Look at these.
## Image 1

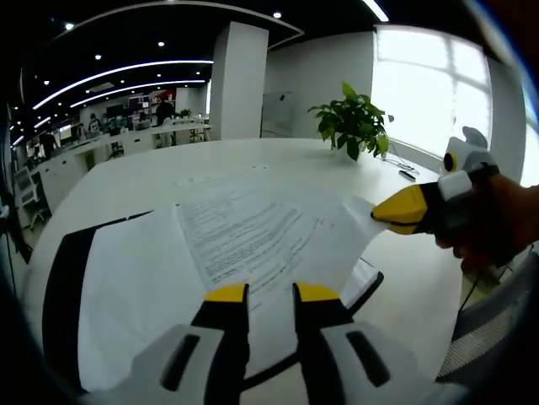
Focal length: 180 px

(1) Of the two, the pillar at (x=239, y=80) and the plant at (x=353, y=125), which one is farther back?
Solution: The pillar.
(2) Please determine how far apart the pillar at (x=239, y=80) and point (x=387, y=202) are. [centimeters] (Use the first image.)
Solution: 293.6 cm.
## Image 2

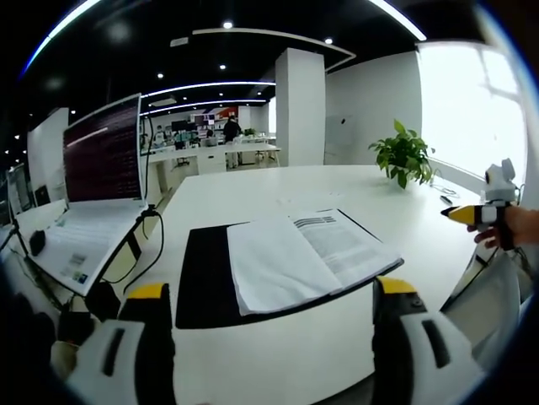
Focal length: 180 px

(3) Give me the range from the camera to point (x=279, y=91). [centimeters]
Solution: 284.7 cm.
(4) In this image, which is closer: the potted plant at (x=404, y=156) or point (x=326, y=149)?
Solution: The potted plant at (x=404, y=156).
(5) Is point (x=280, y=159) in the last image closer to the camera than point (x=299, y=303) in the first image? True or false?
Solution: False.
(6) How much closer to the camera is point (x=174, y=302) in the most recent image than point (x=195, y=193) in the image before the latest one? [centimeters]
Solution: 10.9 cm.
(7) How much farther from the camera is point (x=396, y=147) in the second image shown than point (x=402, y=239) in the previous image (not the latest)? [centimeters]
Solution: 51.2 cm.
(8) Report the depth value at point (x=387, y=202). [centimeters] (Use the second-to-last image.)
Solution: 12.5 cm.
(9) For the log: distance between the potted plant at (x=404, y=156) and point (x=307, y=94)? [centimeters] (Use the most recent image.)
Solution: 248.4 cm.
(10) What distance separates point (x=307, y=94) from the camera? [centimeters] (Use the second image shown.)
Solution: 261.3 cm.
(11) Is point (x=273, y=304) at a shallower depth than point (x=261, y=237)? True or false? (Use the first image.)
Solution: True.
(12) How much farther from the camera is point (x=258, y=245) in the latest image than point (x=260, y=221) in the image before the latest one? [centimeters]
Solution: 13.7 cm.
